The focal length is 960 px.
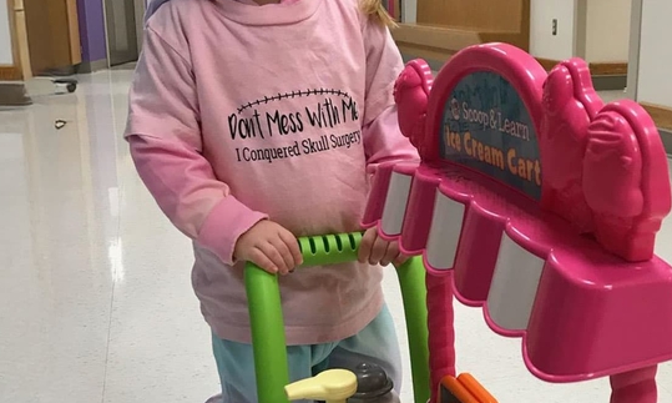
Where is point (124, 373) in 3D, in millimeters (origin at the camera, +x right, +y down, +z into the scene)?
(-398, 329, 1861)

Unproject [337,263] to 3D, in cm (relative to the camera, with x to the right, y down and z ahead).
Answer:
(0, 7, 104)

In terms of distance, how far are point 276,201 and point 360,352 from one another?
221mm

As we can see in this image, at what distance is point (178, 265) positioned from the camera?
260 centimetres

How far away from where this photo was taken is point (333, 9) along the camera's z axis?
1065 mm

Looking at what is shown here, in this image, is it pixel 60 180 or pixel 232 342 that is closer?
pixel 232 342

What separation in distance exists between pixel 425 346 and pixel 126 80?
757 cm

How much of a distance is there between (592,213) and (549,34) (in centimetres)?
615

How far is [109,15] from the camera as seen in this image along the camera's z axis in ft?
31.2

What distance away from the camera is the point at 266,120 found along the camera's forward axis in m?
1.03

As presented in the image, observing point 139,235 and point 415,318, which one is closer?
point 415,318

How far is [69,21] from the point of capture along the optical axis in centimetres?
802

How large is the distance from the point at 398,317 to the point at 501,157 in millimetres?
1526

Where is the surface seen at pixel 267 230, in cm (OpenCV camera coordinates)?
(-6, 3, 93)

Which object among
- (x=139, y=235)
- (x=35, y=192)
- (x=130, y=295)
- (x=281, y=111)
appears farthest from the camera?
(x=35, y=192)

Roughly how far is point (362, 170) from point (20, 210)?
2.45m

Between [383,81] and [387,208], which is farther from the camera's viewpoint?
[383,81]

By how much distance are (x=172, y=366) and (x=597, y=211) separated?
144cm

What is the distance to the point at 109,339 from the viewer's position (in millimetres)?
2046

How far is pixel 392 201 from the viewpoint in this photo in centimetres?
85

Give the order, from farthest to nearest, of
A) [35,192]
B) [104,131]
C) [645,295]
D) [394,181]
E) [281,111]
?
[104,131]
[35,192]
[281,111]
[394,181]
[645,295]

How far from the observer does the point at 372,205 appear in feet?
3.04

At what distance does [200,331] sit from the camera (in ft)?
6.81
